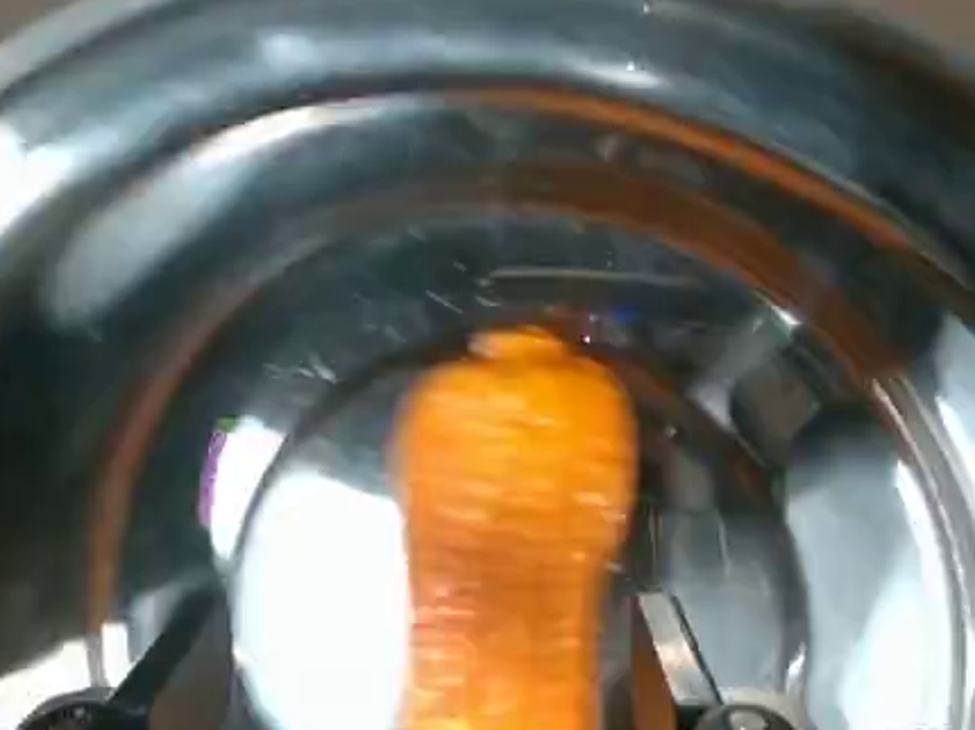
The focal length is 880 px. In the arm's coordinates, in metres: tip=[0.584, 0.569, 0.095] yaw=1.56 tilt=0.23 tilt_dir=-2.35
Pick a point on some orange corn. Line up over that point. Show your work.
Orange corn: pixel (515, 536)
Spot straight below the gripper: (450, 598)
Error right in the image: about 0.013 m
Error up in the image: about 0.012 m
Image right, in the arm's axes = (cos(yaw), sin(yaw)) = (cos(1.56), sin(1.56)) = (0.011, 1.000)
Image up, in the arm's axes = (-sin(yaw), cos(yaw)) = (-1.000, 0.011)
Move = error right * image right + error up * image up = 0.013 * (0.011, 1.000) + 0.012 * (-1.000, 0.011) = (-0.012, 0.013) m
Target = tip + move = (0.584, 0.569) + (-0.012, 0.013) = (0.572, 0.582) m
Length of the move = sqrt((-0.012)^2 + 0.013^2) = 0.018 m
Lined up before the move (within 0.02 m)? 0.018 < 0.02, so yes
